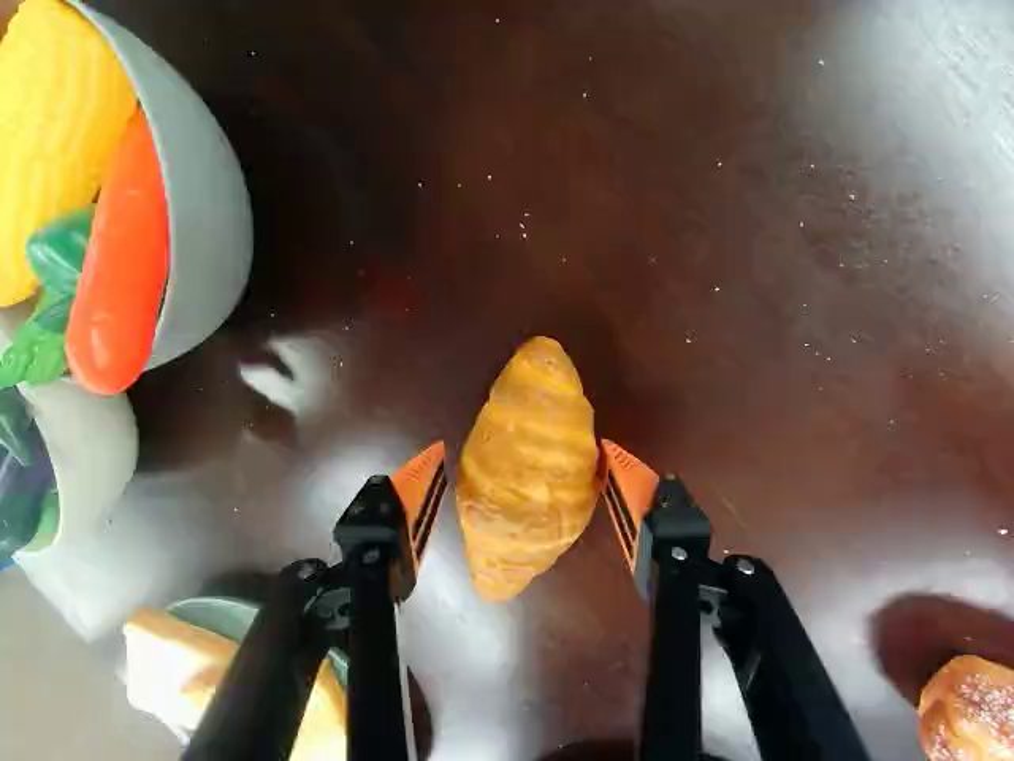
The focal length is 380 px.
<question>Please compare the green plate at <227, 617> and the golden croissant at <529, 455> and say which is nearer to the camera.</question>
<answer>golden croissant</answer>
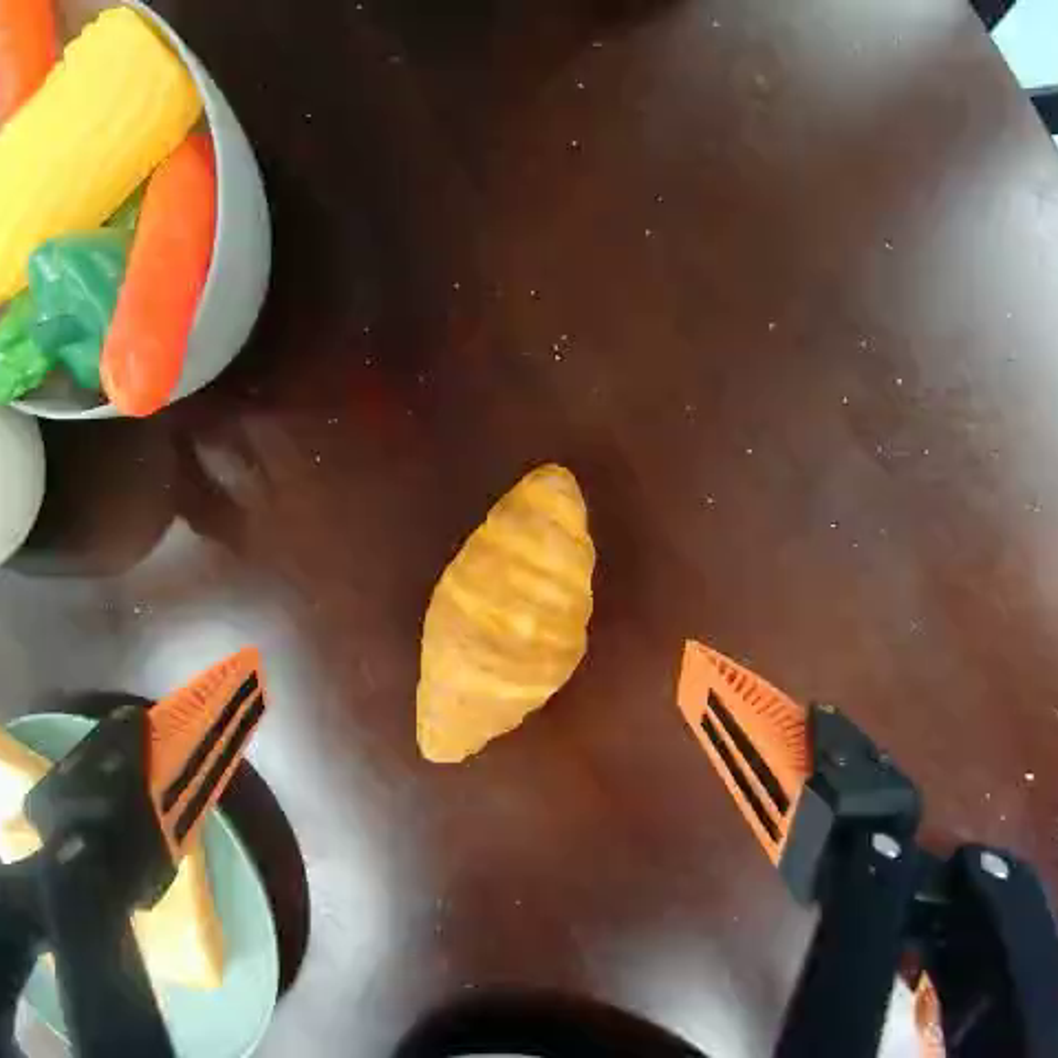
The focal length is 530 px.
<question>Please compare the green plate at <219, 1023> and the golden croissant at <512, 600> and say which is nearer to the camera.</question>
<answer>golden croissant</answer>
